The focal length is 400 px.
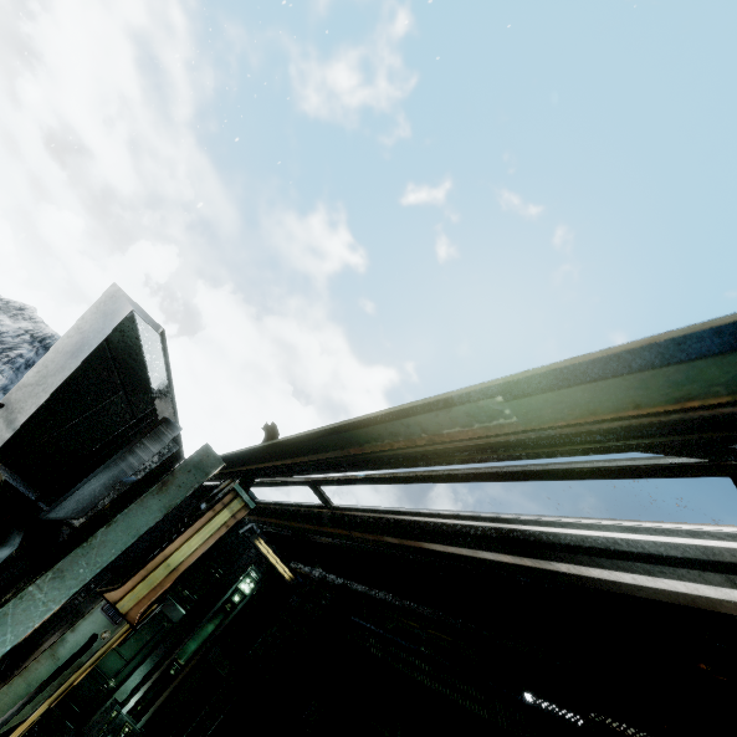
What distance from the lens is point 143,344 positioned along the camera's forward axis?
1.72 metres

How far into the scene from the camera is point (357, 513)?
3.91 m

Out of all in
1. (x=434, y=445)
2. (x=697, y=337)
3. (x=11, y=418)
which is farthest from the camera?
(x=11, y=418)

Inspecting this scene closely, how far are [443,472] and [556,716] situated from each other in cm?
446

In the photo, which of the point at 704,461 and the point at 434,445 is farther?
the point at 704,461

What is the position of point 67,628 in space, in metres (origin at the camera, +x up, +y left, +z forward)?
(-0.99, 1.15, 1.58)

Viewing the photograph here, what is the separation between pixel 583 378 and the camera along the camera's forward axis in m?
0.56

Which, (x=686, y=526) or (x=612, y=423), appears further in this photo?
(x=686, y=526)

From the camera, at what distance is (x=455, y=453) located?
111cm

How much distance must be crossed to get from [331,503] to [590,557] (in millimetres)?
2623

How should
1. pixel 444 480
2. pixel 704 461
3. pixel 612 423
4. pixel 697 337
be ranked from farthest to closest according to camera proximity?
pixel 444 480 > pixel 704 461 > pixel 612 423 > pixel 697 337

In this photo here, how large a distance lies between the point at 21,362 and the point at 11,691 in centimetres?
1453

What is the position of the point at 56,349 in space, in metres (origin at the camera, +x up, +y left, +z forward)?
(0.07, 1.20, 1.56)

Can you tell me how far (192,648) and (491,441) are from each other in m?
10.8

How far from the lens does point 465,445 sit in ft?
3.02

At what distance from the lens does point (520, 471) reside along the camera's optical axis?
2.12 m

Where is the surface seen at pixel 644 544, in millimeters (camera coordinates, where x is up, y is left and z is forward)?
(-838, -1314, 1882)

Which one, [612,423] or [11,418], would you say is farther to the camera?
[11,418]

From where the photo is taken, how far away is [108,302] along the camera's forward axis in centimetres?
155

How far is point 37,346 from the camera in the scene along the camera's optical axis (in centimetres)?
1325

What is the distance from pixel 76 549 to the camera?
1.73 meters

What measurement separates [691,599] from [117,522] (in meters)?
2.70

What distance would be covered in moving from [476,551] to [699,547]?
147cm
